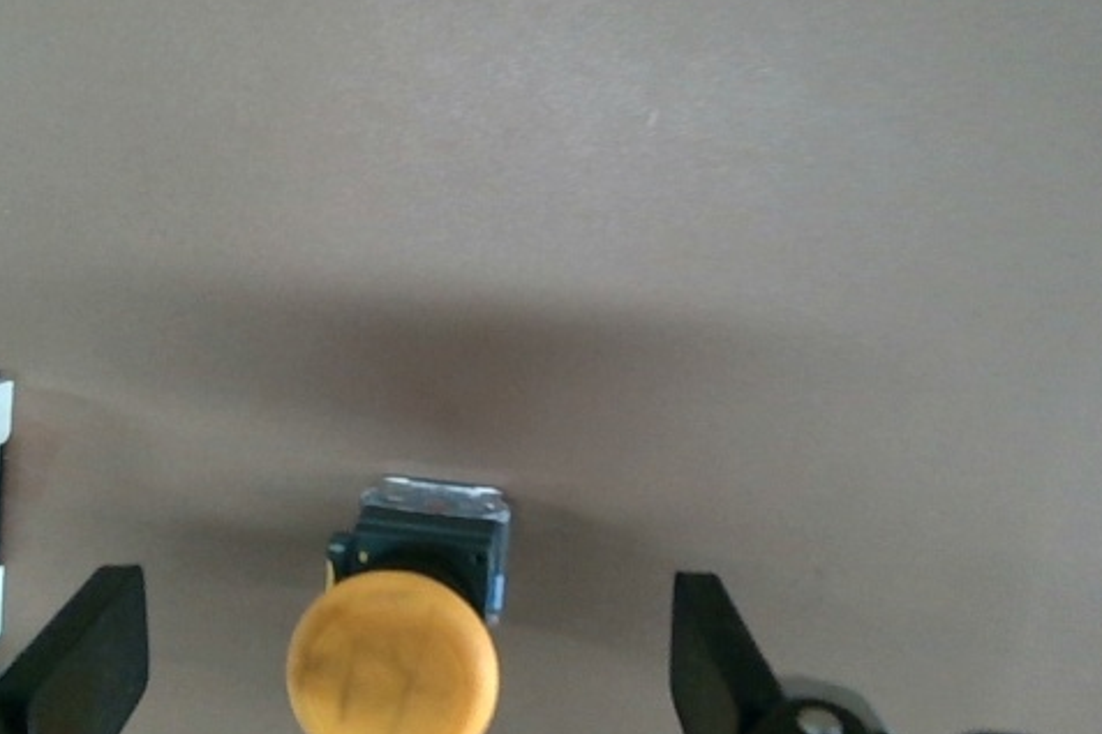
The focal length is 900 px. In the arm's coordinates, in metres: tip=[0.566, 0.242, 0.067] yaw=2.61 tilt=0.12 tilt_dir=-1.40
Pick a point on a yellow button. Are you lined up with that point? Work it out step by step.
Yellow button: at (393, 677)
Spot straight below the gripper: (418, 593)
Gap right in the image ≈ -0.004 m
Gap up in the image ≈ -0.014 m
Image right, in the arm's axes = (cos(yaw), sin(yaw)) = (cos(2.61), sin(2.61)) = (-0.862, 0.507)
Image up, in the arm's axes = (-sin(yaw), cos(yaw)) = (-0.507, -0.862)
Move = gap right × image right + gap up × image up = -0.004 × (-0.862, 0.507) + (-0.014) × (-0.507, -0.862) = (0.011, 0.010) m
Goal = tip + move = (0.566, 0.242) + (0.011, 0.010) = (0.577, 0.252) m
Distance to move = √(0.011² + 0.010²) = 0.015 m
Lined up (within 0.02 m)? 0.015 < 0.02, so yes
